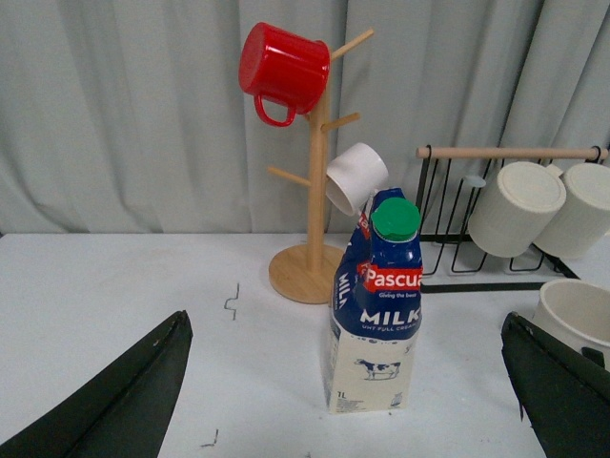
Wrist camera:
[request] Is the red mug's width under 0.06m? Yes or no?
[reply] No
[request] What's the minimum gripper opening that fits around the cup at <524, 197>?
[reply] 0.076m
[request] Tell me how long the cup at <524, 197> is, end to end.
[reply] 0.122m
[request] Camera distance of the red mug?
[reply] 0.352m
